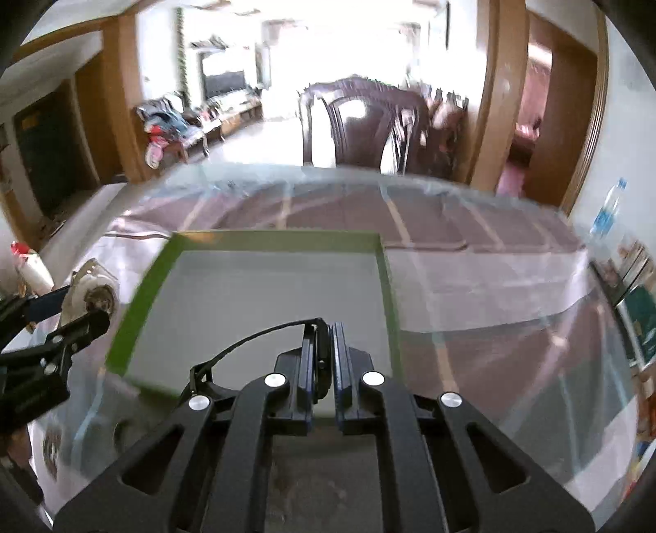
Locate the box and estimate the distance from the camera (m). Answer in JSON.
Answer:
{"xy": [144, 295], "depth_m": 0.239}

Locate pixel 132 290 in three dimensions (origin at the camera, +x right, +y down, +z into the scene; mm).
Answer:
(-308, 38, 318)

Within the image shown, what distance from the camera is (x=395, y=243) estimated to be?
39.8cm

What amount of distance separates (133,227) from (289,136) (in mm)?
3332

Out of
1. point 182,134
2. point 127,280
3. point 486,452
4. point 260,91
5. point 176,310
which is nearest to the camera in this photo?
point 486,452

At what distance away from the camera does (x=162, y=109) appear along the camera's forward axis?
2231 mm

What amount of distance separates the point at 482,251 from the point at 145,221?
681mm

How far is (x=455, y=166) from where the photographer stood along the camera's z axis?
2073 millimetres

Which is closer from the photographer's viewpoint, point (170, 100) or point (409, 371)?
point (409, 371)

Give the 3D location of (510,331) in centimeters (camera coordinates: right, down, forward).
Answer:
(25.6, 8.9, 27.1)

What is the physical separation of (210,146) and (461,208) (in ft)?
11.675

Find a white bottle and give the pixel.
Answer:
(35,271)

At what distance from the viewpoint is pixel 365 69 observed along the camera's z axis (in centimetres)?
402.8

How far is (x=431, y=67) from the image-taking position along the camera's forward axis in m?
2.861

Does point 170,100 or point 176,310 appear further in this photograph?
point 170,100

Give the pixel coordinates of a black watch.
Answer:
[322, 353]

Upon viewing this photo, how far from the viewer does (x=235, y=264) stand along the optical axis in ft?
1.062

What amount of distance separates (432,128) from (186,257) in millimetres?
2394

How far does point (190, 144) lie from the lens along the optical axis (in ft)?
8.037

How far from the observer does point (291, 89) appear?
418.5 cm
